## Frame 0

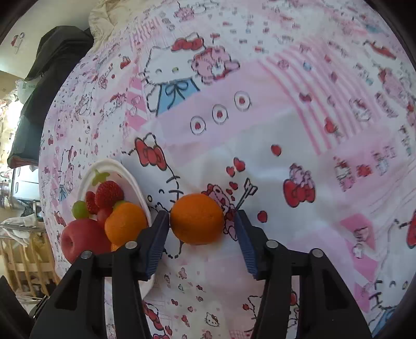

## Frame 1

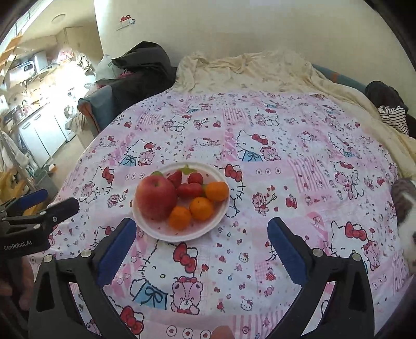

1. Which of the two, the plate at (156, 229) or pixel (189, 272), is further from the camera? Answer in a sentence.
For the plate at (156, 229) versus pixel (189, 272), the deeper object is the plate at (156, 229).
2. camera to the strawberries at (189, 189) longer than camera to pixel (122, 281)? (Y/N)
Y.
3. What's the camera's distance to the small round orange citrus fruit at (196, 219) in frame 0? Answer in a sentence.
The depth of the small round orange citrus fruit at (196, 219) in frame 0 is 10.9 cm.
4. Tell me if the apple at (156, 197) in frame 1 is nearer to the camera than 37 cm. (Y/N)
Y.
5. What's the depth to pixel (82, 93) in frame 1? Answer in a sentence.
The camera sees pixel (82, 93) in frame 1 at a depth of 210.5 cm.
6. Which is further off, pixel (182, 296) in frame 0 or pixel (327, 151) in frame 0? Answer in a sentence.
Of pixel (182, 296) in frame 0 and pixel (327, 151) in frame 0, the camera is farther from pixel (182, 296) in frame 0.
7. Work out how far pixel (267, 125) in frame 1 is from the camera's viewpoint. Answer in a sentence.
The camera is separated from pixel (267, 125) in frame 1 by 47.7 cm.
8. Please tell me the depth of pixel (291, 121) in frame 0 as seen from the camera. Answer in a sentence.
In camera coordinates, pixel (291, 121) in frame 0 has a depth of 10.1 cm.
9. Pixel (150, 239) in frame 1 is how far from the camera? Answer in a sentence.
The distance from the camera to pixel (150, 239) in frame 1 is 26.7 cm.
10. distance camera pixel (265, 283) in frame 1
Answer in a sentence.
From the lens, pixel (265, 283) in frame 1 is about 17.6 cm away.
